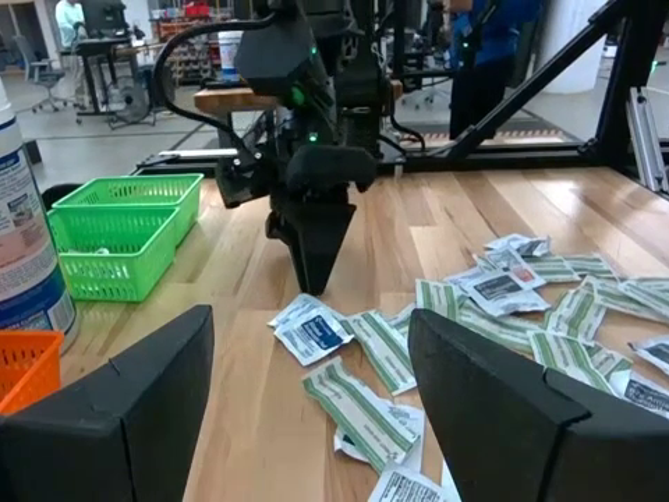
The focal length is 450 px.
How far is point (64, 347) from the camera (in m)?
0.375
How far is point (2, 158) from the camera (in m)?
0.295
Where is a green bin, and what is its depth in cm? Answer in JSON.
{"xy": [116, 241], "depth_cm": 52.7}
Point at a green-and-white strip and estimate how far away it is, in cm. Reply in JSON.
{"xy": [379, 434], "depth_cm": 27.7}
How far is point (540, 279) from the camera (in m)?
0.418
